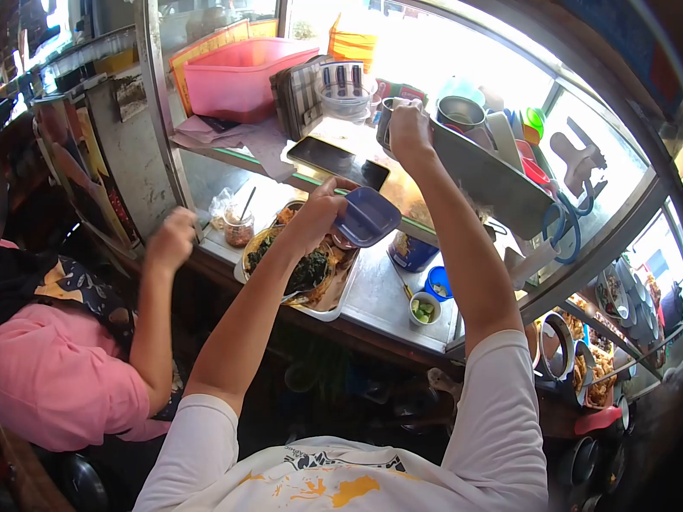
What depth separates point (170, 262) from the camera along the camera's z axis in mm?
388

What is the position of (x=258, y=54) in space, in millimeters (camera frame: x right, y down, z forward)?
(-205, -530, 514)

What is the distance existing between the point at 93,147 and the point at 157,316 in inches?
16.76

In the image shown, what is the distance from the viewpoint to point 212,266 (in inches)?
28.99

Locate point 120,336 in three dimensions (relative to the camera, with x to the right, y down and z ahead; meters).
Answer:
(-0.390, 0.149, 0.329)

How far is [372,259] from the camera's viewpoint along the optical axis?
0.76 meters

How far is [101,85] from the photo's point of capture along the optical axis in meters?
0.28

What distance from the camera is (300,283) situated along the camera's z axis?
0.61 metres

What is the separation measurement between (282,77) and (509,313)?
458 mm

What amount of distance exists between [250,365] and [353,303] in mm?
401

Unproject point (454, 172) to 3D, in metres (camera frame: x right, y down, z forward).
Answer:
(0.190, -0.136, 0.394)

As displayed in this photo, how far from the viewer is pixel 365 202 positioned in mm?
365

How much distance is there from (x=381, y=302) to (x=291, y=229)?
0.45m

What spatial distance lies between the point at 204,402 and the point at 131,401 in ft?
0.50

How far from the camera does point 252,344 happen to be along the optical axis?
11.50 inches

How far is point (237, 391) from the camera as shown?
27.6 cm

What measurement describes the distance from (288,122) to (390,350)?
0.58 meters

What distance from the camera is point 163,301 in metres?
0.36
